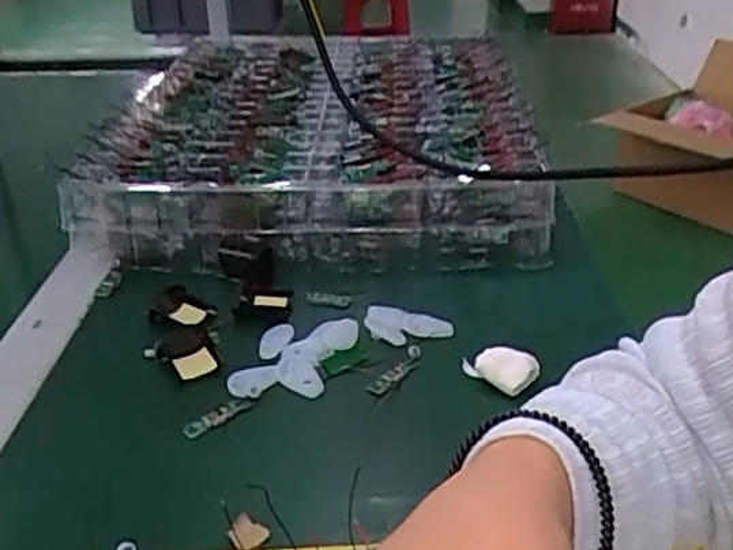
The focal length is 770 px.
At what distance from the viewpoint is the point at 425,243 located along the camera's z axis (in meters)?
0.638

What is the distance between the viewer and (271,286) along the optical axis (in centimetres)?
60.4

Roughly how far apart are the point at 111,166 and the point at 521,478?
54.3 cm

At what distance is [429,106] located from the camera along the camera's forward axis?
0.805m

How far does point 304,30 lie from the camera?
1.049m

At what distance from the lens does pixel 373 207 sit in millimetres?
628

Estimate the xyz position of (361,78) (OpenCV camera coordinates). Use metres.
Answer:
(-0.006, -0.241, 0.941)

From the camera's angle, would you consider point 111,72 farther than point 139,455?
Yes

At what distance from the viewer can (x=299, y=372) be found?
0.503m

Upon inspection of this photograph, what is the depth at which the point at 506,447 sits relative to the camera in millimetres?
227

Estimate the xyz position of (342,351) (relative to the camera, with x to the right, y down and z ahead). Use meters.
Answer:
(-0.016, 0.052, 0.521)

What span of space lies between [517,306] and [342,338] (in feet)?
0.512

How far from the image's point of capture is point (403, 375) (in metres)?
0.506

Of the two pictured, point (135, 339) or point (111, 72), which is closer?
point (135, 339)

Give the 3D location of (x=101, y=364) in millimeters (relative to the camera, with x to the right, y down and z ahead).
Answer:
(-176, 59, 509)

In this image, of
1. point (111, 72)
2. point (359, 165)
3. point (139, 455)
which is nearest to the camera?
point (139, 455)

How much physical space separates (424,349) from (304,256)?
0.548 ft

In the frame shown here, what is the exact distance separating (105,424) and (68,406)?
1.11 inches

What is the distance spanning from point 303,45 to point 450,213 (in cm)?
52.7

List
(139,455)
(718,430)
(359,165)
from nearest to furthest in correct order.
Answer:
(718,430), (139,455), (359,165)

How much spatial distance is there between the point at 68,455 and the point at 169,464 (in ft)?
0.183

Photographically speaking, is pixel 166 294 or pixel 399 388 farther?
pixel 166 294

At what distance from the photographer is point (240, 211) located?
617 millimetres
